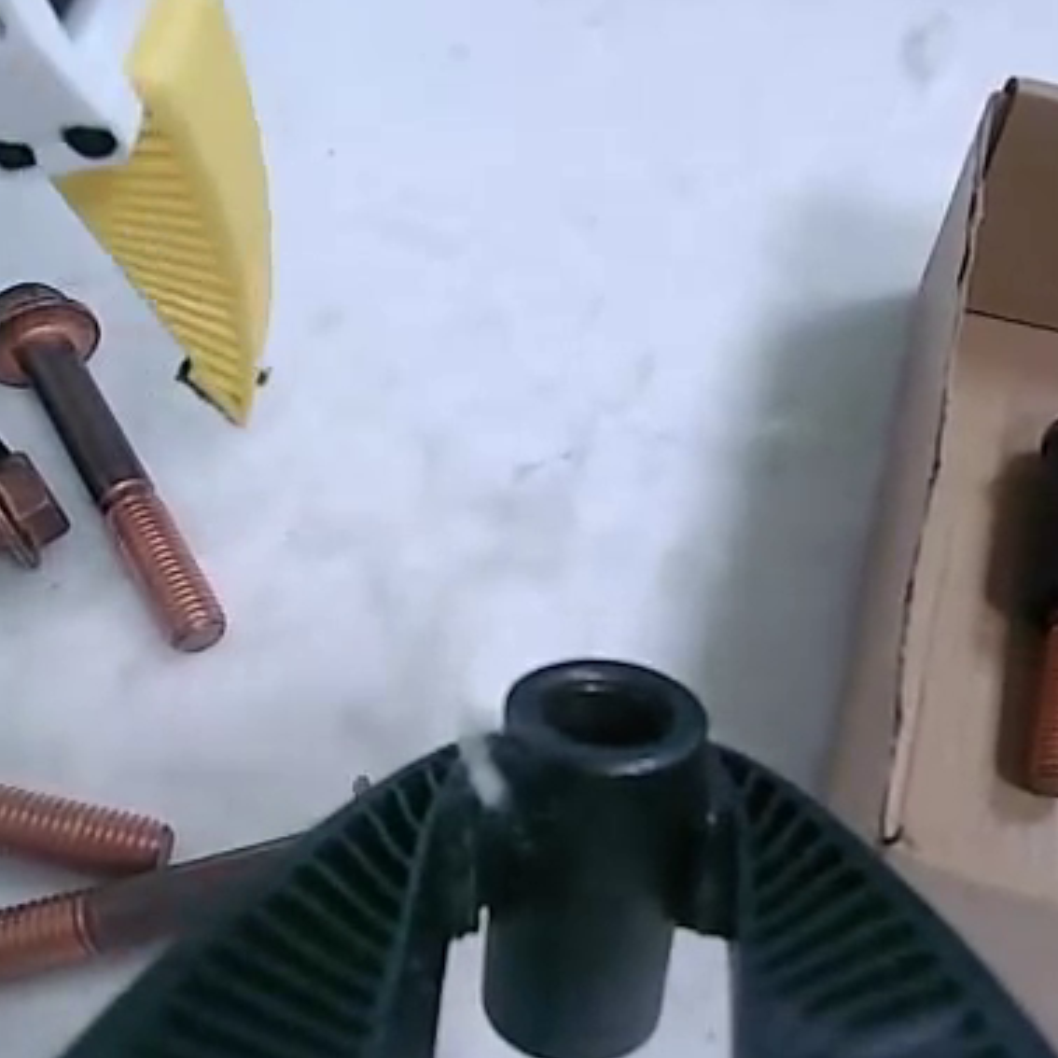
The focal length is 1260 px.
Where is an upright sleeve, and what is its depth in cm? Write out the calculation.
Location: (580, 972)
Opposite edges: (482, 861), (701, 865)
Span in pixels = √((701 - 482)² + (865 - 861)²) = 219 px
True span ≈ 2.1 cm
Depth = focal length · true span / span in pixels = 1260 · 2.1 / 219 = 12.1 cm
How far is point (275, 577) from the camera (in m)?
0.210
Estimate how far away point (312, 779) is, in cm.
19.2
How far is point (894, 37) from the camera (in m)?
0.303
